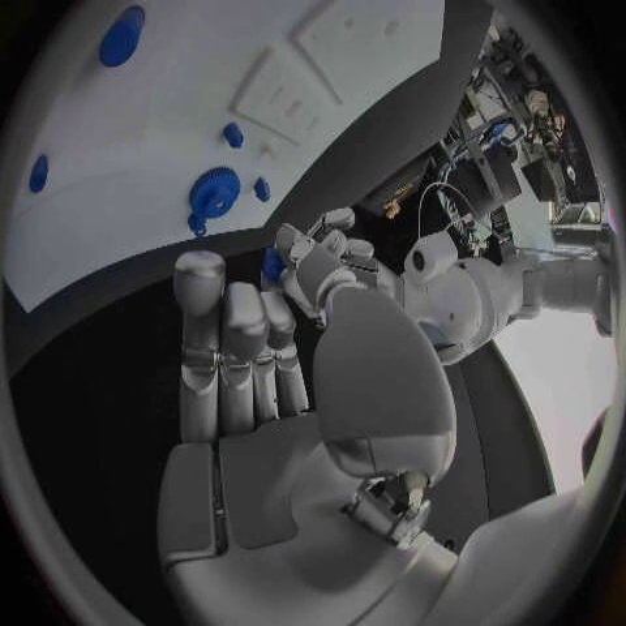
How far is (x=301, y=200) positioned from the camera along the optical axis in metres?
0.355

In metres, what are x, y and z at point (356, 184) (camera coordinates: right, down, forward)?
(0.136, -0.288, 0.436)

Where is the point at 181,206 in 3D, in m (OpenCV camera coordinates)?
(-0.139, -0.093, 0.152)

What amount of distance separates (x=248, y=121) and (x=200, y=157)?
0.051 meters

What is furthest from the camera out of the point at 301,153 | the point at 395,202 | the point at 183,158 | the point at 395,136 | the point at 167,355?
the point at 395,202

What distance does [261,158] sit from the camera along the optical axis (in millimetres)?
172

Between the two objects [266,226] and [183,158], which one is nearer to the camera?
[183,158]

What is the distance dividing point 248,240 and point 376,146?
32.3 cm

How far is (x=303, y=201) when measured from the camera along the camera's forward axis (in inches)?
14.37

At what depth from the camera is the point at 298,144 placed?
0.181 meters

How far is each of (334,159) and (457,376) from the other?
2125mm

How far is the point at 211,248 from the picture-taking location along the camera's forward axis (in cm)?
28.6

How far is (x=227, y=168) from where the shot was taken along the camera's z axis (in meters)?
0.152

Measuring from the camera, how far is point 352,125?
0.207m

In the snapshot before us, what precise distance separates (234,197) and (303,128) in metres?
0.102

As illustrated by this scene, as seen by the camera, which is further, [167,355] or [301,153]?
[167,355]

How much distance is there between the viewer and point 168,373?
0.396 m

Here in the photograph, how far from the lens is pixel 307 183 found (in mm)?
301

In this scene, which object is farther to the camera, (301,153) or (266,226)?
(266,226)

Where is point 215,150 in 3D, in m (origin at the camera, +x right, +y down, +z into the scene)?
(-0.086, -0.121, 0.125)

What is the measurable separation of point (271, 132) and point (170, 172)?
105 millimetres

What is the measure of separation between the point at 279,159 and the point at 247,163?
0.152ft

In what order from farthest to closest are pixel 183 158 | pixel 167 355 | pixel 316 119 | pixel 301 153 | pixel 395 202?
1. pixel 395 202
2. pixel 167 355
3. pixel 301 153
4. pixel 316 119
5. pixel 183 158
